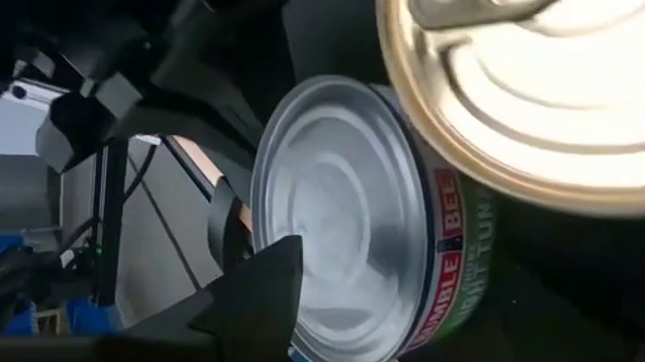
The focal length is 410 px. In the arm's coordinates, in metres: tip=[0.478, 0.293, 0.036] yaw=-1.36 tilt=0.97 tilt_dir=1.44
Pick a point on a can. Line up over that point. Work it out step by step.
Can: at (356, 188)
Spot straight below the gripper: (399, 251)
Offset right in the picture ≈ -0.008 m
Offset up in the picture ≈ 0.017 m
Picture right, in the arm's axes = (cos(yaw), sin(yaw)) = (cos(-1.36), sin(-1.36)) = (0.209, -0.978)
Picture up, in the arm's axes = (-sin(yaw), cos(yaw)) = (0.978, 0.209)
Move = offset right * picture right + offset up * picture up = -0.008 * (0.209, -0.978) + 0.017 * (0.978, 0.209) = (0.015, 0.011) m
Target = tip + move = (0.478, 0.293) + (0.015, 0.011) = (0.493, 0.304) m
Distance to move = sqrt(0.015^2 + 0.011^2) = 0.019 m
Lined up before moving (within 0.02 m)? 0.019 < 0.02, so yes
